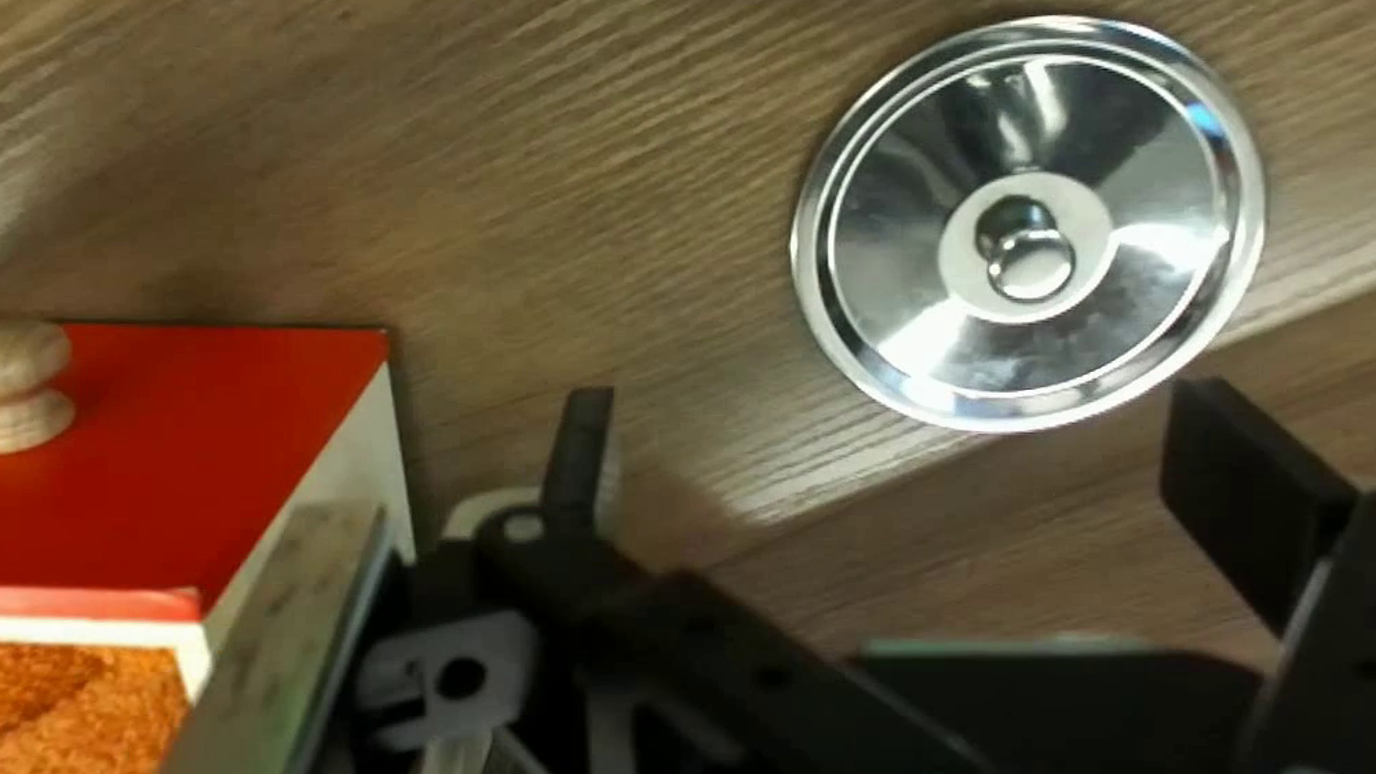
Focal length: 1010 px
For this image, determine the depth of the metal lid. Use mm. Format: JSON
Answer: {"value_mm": 213}
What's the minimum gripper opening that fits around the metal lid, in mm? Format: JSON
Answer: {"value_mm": 97}
